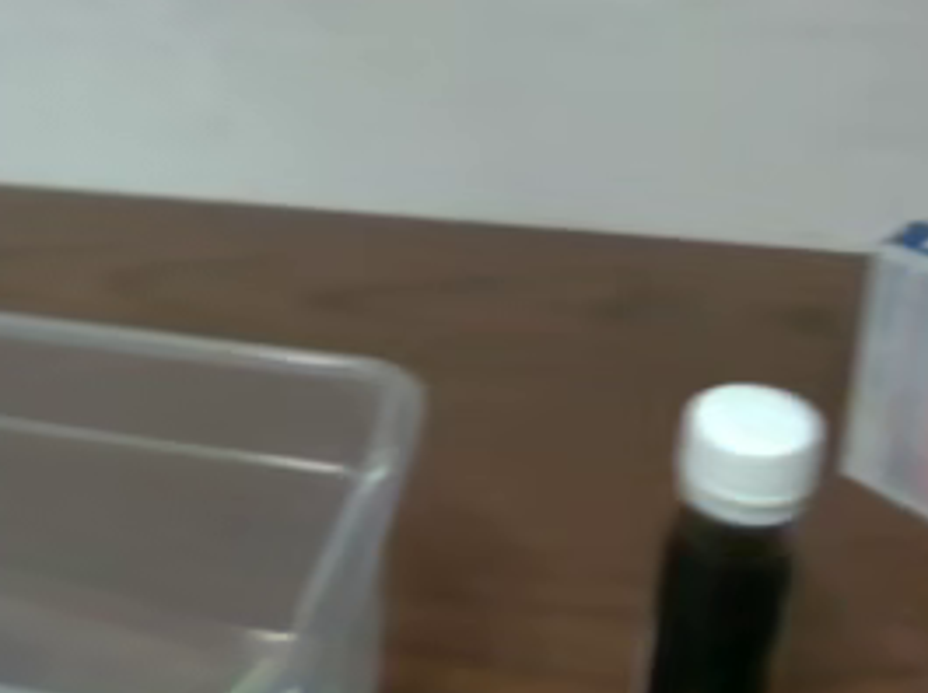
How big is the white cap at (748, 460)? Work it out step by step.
Real size ≈ 3.2 cm
Edge pixels: (738, 524), (761, 385)
Size in pixels = √((761 - 738)² + (524 - 385)²) = 141 px
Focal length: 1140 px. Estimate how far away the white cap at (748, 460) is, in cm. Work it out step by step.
Depth = focal length × real size / size in pixels = 1140 × 3.2 / 141 = 25.9 cm
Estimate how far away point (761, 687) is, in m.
0.27
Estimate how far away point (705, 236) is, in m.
0.61
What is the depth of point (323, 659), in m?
0.23
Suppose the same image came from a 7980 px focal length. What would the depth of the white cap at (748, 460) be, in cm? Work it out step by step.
Depth = focal length × real size / size in pixels = 7980 × 3.2 / 141 = 181.1 cm
